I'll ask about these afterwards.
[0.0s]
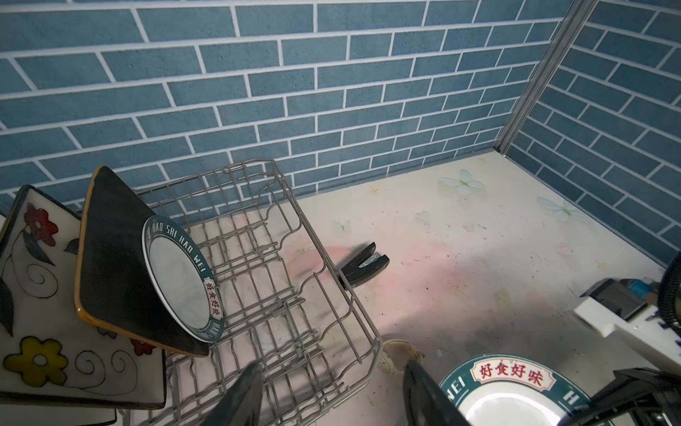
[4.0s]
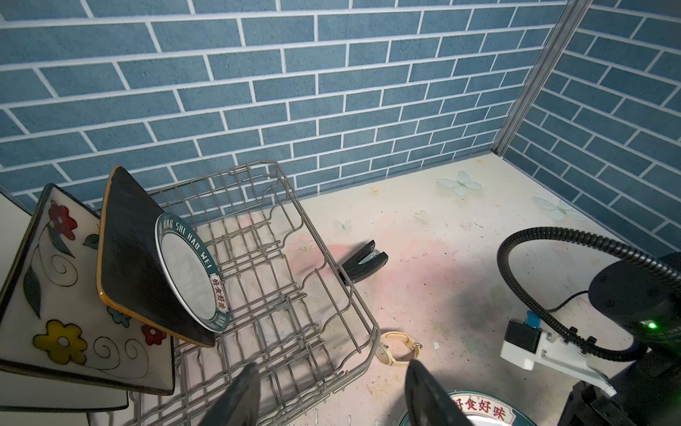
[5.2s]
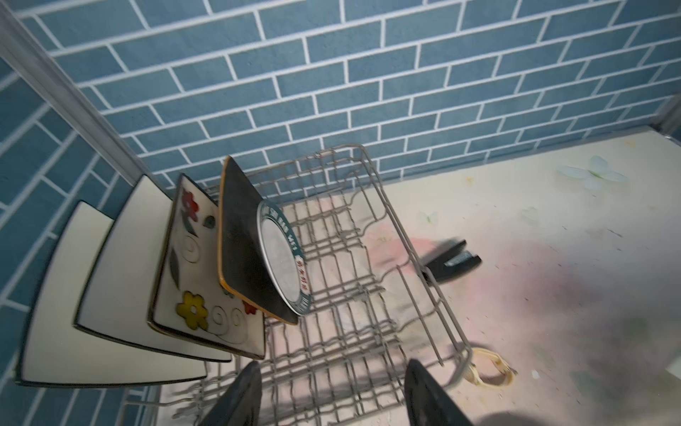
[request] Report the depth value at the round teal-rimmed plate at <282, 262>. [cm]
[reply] 38.4 cm
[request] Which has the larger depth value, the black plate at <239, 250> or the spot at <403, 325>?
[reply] the spot at <403, 325>
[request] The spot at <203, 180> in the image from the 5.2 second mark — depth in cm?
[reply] 53.6 cm
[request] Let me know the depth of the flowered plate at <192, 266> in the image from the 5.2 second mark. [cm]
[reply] 30.1 cm
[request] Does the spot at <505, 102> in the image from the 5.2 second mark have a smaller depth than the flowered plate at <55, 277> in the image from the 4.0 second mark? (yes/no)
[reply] no
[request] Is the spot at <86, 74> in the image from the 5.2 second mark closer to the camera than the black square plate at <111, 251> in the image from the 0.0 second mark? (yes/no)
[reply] no
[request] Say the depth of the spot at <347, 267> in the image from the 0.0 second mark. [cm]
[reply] 42.4 cm
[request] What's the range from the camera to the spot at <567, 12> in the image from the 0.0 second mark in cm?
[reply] 57.2 cm
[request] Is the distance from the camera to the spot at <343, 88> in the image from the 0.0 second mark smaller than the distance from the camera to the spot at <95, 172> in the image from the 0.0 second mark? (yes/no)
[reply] no
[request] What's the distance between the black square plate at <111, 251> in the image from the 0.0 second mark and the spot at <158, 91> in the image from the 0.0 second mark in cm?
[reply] 25.7 cm
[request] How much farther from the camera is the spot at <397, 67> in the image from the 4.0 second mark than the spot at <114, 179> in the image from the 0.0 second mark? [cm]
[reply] 20.6 cm
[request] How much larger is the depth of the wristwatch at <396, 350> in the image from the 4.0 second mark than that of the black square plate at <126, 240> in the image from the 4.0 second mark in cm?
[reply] 10.0 cm
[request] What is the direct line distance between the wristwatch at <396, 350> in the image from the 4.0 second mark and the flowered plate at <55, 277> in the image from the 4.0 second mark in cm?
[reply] 42.8 cm
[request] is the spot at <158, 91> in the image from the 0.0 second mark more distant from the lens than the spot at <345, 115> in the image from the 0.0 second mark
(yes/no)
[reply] no
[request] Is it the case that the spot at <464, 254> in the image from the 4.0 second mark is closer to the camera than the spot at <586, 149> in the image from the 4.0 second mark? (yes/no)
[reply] yes
